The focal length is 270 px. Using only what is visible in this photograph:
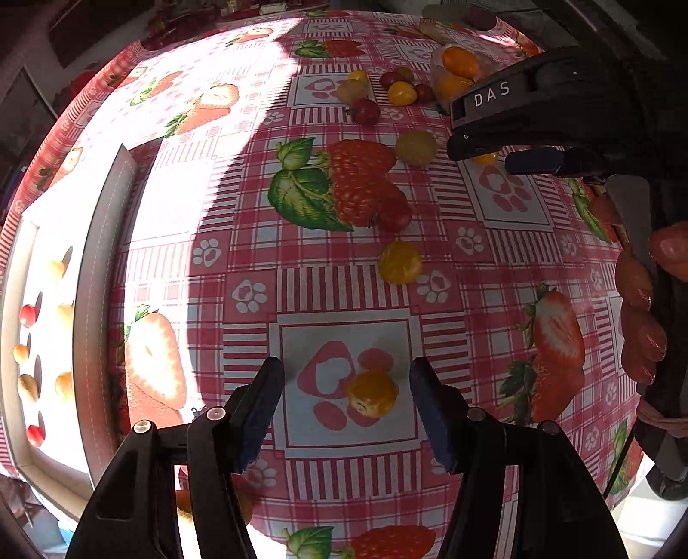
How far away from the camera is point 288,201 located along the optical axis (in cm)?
15.1

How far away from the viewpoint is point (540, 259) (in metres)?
0.145

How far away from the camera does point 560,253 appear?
0.148 m

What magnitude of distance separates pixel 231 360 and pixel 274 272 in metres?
0.052

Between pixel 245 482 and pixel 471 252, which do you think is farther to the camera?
pixel 471 252

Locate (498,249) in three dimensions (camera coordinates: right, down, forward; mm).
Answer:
(96, -28, 147)

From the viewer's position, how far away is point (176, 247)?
0.463 ft

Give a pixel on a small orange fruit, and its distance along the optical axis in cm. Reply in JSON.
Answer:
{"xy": [371, 394], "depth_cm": 10.7}

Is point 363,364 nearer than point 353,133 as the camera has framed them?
Yes

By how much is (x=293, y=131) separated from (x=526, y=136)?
0.157 metres

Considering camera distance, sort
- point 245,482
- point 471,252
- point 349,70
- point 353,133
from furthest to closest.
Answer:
point 349,70, point 353,133, point 471,252, point 245,482

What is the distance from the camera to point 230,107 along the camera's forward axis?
0.183 meters

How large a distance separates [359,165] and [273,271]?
90 millimetres

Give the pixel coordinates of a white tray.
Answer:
[92,301]

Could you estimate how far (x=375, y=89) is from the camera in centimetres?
19.3

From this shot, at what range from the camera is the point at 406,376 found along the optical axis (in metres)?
0.124

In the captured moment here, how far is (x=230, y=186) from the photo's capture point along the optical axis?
0.155m

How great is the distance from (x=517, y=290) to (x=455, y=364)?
64mm

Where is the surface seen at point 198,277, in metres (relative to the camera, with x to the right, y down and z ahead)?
(-0.085, -0.009, 0.136)
